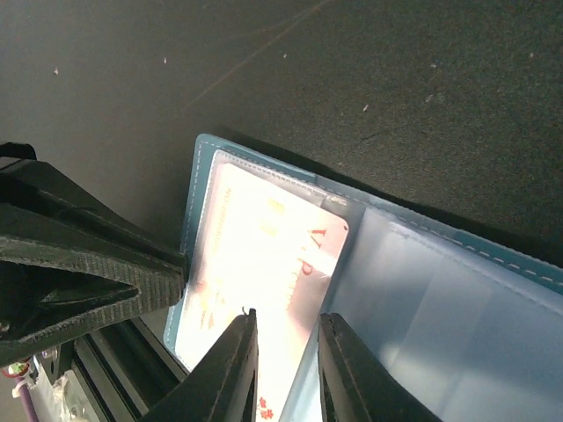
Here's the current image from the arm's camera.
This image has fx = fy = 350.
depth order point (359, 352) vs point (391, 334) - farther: point (391, 334)
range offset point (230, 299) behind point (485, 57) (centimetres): 4.6
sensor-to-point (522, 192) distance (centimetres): 7.7
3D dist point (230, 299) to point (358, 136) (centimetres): 7.3
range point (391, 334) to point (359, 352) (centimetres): 3.4
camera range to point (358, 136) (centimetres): 10.2
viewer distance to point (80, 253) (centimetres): 11.6
